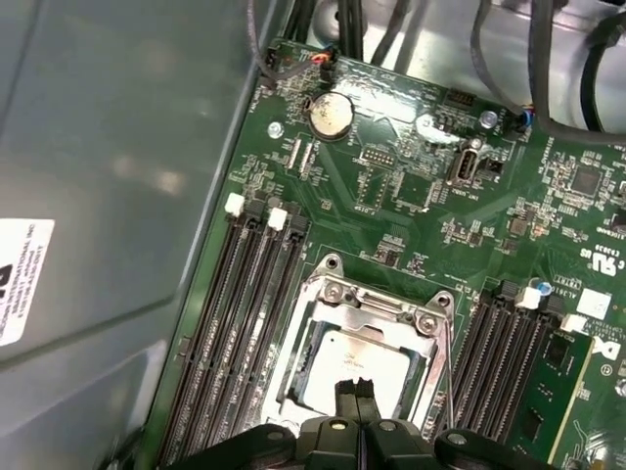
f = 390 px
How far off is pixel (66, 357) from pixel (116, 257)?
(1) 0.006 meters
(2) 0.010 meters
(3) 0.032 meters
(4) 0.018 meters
3

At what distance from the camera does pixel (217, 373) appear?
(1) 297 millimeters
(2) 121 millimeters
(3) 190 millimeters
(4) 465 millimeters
3

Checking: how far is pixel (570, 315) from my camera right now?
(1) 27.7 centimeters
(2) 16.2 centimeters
2

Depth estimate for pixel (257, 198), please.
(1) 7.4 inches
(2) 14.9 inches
1

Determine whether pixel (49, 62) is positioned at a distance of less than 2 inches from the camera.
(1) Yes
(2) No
2

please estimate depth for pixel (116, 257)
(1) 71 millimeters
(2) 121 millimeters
2

